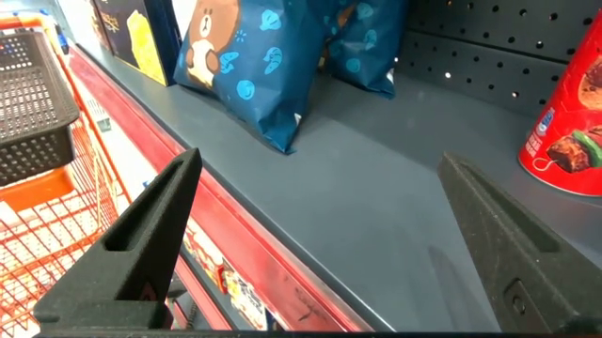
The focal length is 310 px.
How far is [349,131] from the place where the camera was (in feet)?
0.971

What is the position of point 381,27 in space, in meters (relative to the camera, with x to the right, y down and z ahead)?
(0.092, -0.158, 0.342)

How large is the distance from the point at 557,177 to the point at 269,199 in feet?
0.747

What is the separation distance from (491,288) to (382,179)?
6.29 inches

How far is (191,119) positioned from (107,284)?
271 mm

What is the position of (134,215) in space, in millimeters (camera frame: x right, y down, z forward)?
(-46, 13, 86)

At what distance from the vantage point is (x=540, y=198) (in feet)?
0.772

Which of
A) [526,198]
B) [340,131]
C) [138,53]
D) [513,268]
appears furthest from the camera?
[138,53]

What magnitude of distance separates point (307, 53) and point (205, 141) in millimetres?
123

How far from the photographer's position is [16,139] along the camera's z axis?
15.85 inches

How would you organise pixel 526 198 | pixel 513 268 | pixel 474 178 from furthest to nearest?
pixel 526 198 → pixel 474 178 → pixel 513 268

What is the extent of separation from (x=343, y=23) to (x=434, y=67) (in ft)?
0.452

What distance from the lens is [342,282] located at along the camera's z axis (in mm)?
184

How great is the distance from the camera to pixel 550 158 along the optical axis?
0.793 ft

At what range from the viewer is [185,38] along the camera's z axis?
12.44 inches

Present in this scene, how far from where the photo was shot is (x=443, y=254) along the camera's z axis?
0.194 m

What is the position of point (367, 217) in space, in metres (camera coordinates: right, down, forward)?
(0.048, 0.035, 0.218)

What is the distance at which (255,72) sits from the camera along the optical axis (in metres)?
0.263

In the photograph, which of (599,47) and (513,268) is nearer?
(513,268)

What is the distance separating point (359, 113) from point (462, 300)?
0.201 metres

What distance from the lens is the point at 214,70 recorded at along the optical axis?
287 millimetres

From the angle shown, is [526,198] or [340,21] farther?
[340,21]

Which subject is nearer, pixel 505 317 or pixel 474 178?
pixel 505 317
